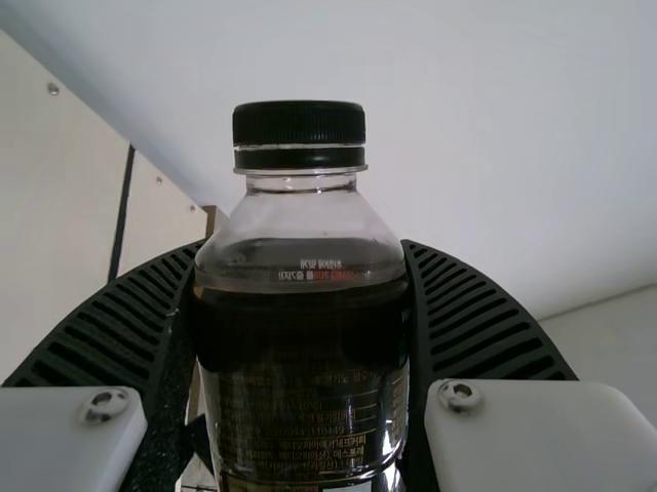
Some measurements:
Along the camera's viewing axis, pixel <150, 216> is 68 cm out.
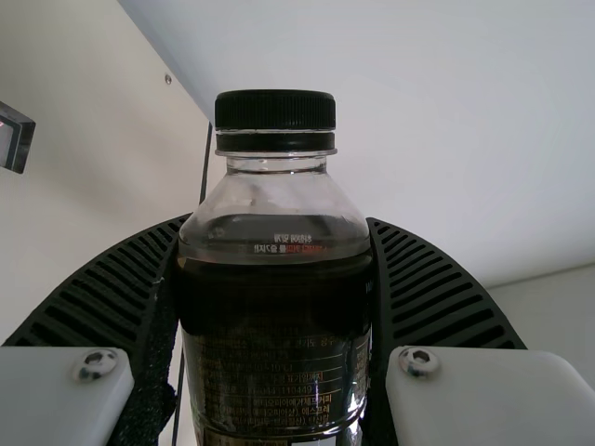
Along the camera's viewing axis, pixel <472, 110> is 64 cm out.
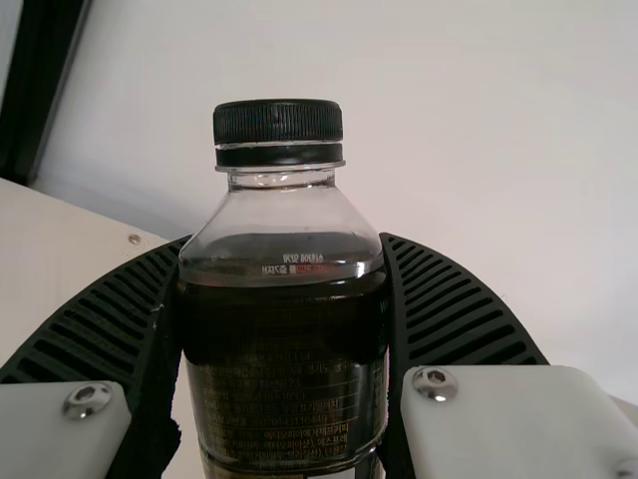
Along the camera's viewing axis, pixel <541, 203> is 57 cm out.
